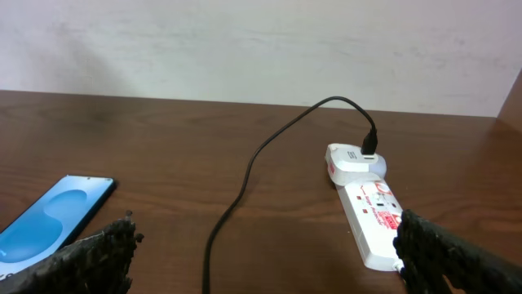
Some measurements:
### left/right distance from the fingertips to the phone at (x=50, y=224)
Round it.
23 cm left

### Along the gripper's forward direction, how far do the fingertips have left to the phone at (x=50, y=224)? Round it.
About 15 cm

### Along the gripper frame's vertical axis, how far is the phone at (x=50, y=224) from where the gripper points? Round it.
12 cm down

